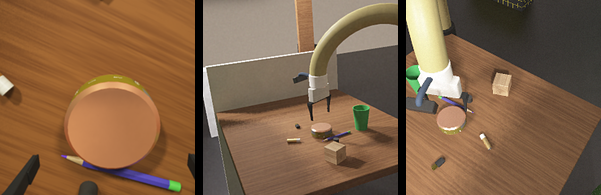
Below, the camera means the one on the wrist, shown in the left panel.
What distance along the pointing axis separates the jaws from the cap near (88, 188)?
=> 6.6 cm forward.
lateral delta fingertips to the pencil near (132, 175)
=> I'd say 2.1 cm right.
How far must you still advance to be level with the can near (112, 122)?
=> 4.4 cm from the fingertips.
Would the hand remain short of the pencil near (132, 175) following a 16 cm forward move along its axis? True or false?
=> False
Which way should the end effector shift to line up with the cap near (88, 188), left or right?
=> The answer is left.
